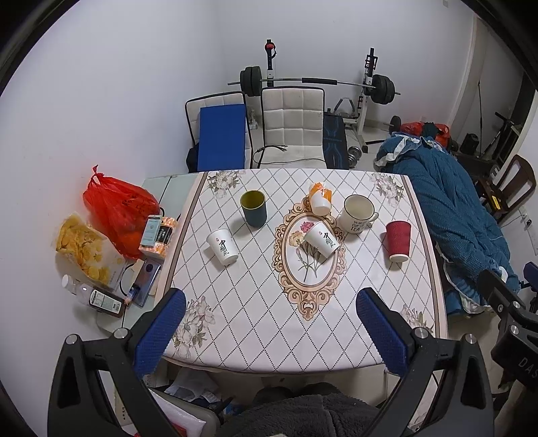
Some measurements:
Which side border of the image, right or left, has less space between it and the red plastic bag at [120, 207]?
left
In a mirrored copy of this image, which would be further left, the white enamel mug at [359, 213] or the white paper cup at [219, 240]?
the white enamel mug
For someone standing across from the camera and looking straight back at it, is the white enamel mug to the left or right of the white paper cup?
left
